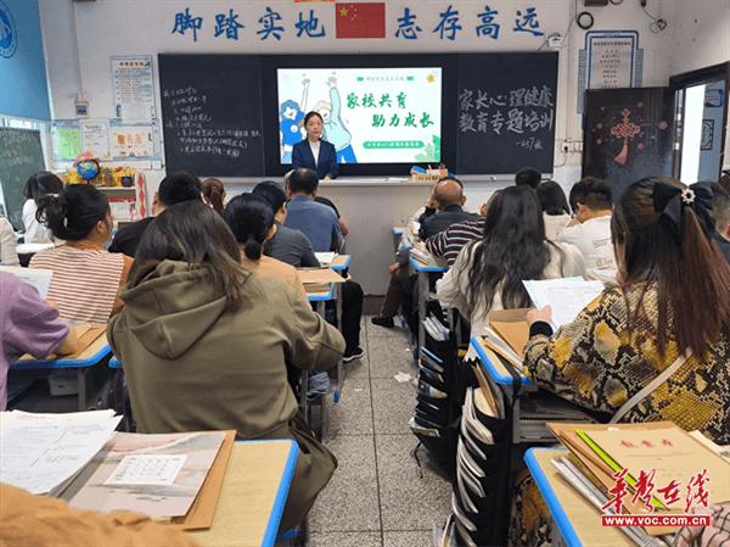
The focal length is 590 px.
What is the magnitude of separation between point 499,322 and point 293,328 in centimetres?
73

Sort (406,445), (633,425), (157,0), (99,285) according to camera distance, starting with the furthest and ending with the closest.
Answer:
(157,0), (406,445), (99,285), (633,425)

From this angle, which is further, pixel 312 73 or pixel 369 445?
pixel 312 73

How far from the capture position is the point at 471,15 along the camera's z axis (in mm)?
5629

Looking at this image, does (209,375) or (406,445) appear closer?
(209,375)

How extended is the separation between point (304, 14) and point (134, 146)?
2126 mm

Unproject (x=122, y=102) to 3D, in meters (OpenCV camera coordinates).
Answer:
(-2.39, -1.68, 5.82)

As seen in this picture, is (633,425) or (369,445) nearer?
(633,425)

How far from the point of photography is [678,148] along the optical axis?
18.9ft

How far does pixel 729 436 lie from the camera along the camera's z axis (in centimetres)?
125

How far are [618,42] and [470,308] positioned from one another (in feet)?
15.0

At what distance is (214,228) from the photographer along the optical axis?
149cm

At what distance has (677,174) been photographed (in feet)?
19.2

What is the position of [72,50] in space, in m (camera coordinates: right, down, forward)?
(-2.85, -2.17, 5.75)

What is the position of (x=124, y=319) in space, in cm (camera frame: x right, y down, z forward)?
(-59, 11, 144)

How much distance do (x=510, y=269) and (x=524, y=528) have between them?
96cm

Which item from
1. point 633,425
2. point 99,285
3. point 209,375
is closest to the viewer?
point 633,425

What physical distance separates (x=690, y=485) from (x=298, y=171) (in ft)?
10.7

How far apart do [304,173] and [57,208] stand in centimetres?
187

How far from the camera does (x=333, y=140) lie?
5848 millimetres

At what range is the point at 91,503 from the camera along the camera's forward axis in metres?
0.96

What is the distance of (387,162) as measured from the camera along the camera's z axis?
231 inches

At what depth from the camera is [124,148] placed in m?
5.91
